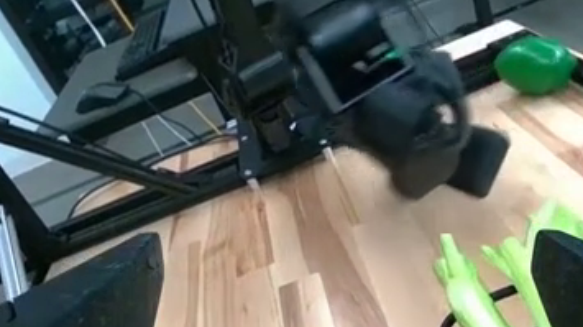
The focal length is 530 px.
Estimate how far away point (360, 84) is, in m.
0.394
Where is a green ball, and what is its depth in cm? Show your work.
Location: (534, 63)
Endpoints: (535, 36), (535, 94)
Apparent span = 94 − 36 = 58 px
True span ≈ 7.2 cm
Depth = focal length × true span ÷ apparent span = 530 × 7.2 ÷ 58 = 65.8 cm
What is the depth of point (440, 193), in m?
0.554
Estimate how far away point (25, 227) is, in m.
0.693
